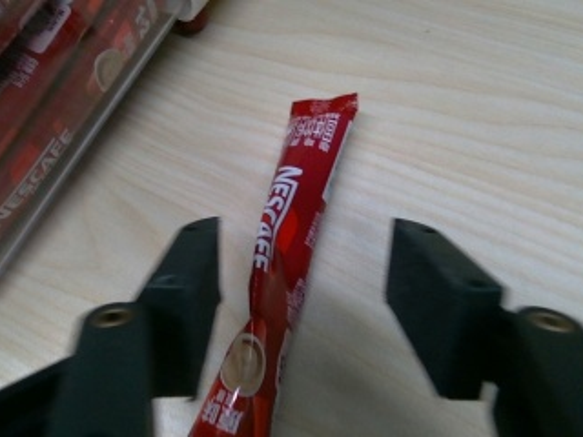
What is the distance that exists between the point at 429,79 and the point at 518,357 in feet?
0.419

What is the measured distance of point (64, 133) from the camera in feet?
0.404

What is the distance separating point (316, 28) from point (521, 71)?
86 millimetres

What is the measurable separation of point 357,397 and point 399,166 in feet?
0.261

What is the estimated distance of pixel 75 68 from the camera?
0.386ft

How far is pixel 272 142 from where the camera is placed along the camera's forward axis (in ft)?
0.495

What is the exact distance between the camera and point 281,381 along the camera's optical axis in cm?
11.5

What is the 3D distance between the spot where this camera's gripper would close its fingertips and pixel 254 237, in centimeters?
2.6

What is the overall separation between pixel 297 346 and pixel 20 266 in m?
0.098

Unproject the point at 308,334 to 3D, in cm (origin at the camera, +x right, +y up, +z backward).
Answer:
(0.5, -3.5, -12.1)

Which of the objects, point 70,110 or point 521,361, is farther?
point 70,110

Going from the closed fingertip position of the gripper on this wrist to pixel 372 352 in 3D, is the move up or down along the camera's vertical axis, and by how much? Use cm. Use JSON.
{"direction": "down", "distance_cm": 3.3}

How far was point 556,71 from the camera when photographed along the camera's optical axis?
0.539 feet

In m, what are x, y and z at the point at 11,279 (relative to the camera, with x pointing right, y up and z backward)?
(-0.095, -0.021, -0.128)

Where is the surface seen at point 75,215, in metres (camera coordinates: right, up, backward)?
(-0.078, 0.001, -0.138)

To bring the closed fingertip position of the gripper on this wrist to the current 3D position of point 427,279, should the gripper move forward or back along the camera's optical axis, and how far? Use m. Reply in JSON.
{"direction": "back", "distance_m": 0.032}

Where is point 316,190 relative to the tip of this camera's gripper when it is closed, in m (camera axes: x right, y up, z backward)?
(0.006, 0.015, -0.014)

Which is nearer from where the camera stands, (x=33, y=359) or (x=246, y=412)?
(x=246, y=412)

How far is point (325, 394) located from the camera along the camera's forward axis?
0.114 m

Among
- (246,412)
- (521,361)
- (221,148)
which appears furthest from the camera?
(221,148)

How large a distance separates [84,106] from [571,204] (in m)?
0.166

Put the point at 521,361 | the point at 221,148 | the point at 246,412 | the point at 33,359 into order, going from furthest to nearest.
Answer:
the point at 221,148, the point at 33,359, the point at 246,412, the point at 521,361

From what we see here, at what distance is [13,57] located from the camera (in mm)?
101

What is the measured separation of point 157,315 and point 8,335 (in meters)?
0.088

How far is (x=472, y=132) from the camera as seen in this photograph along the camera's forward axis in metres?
0.152

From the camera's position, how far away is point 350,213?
138 mm

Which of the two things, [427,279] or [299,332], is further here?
[299,332]
